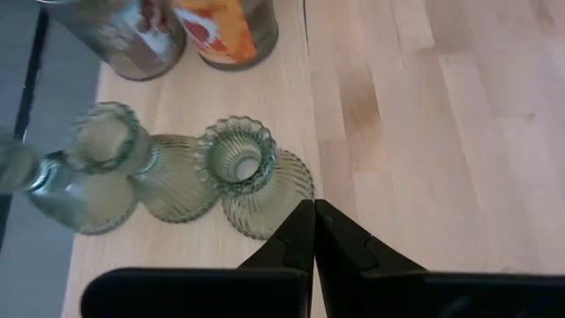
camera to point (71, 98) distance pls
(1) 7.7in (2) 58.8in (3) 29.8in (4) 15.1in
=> 2
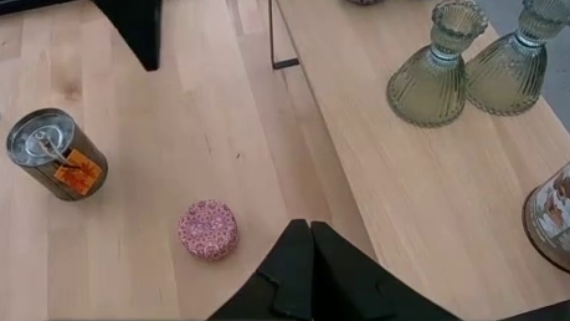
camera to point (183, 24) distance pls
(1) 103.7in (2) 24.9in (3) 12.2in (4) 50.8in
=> 2
